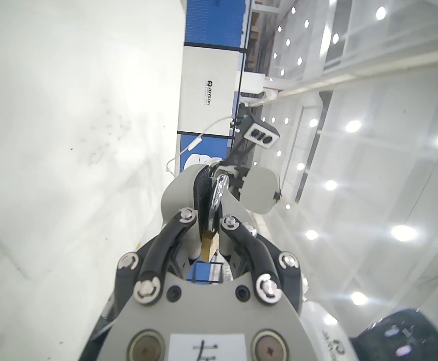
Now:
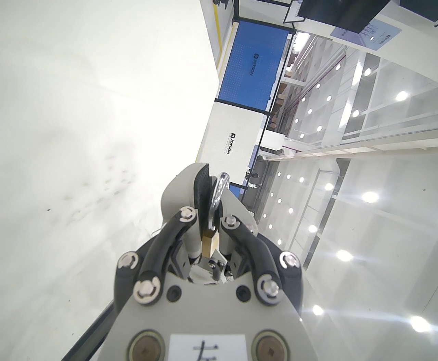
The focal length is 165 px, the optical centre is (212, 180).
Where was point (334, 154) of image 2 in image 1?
[317, 87]
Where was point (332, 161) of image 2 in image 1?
[315, 96]
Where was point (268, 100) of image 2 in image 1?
[241, 35]
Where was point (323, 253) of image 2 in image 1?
[311, 185]
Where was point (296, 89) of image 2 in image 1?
[270, 17]
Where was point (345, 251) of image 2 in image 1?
[332, 180]
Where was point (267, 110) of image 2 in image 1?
[241, 46]
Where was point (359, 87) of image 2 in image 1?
[337, 7]
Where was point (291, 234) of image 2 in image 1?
[281, 175]
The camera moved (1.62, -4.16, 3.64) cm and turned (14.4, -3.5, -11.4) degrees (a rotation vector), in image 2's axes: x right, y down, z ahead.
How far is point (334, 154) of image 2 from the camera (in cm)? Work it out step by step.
In image 1: (317, 87)
Lens distortion: small
Without the rotation = (317, 87) rotated by (-14.4, 3.5, 11.4) degrees = (334, 154)
Parallax in x = 334 - 334 = 0 px, too small to triangulate
Estimated depth: about 421.1 cm
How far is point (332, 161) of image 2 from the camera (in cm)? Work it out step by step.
In image 1: (315, 96)
Lens distortion: small
Without the rotation = (315, 96) rotated by (-14.4, 3.5, 11.4) degrees = (331, 162)
Parallax in x = 331 - 332 = -1 px, too small to triangulate
Estimated depth: about 437.2 cm
